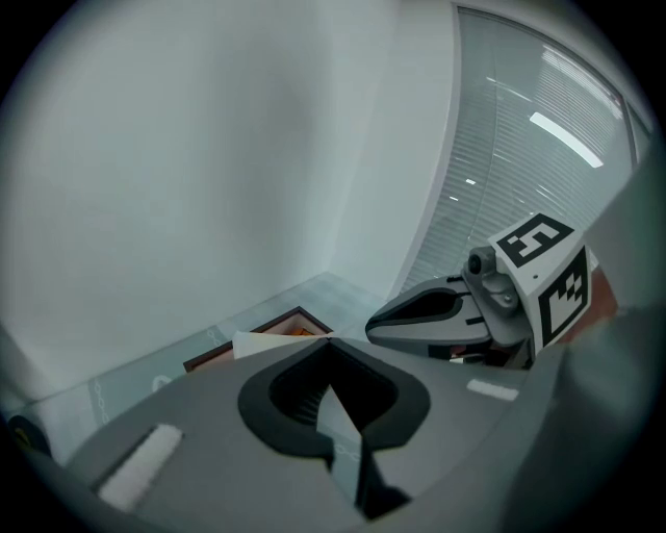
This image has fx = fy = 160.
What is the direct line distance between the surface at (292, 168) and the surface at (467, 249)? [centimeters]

57.8 cm

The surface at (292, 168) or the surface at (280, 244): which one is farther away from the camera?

The surface at (280, 244)

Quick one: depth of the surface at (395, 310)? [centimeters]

14.1 cm

